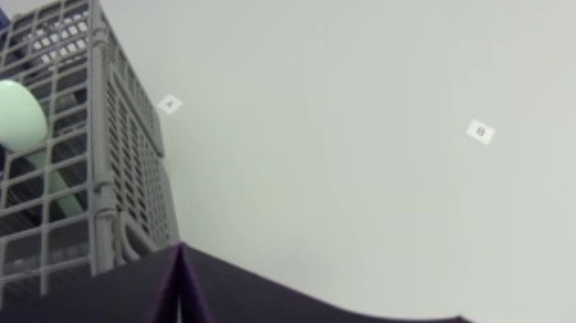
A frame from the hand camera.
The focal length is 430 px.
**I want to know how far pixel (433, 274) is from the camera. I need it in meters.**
0.228

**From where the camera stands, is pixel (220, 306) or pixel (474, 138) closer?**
pixel (220, 306)

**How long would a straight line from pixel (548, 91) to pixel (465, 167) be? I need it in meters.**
0.108

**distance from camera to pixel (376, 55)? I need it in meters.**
0.327

